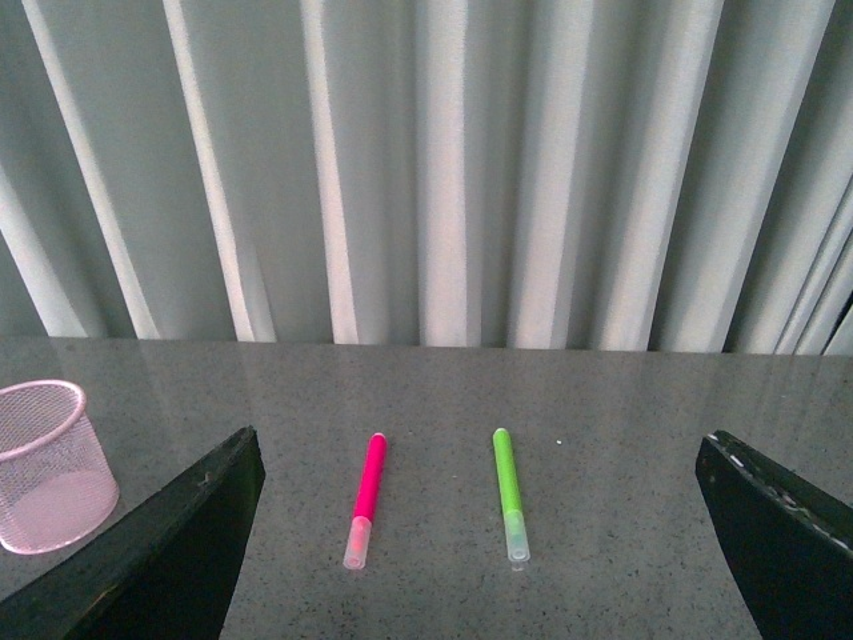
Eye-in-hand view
<question>If the gripper is at the image centre, which way, right or left, must it move in the image to reach the cup?</question>
<answer>left</answer>
<question>Suppose the picture is rotated 270 degrees counterclockwise. Is the cup then in the top or bottom half?</question>
<answer>top</answer>
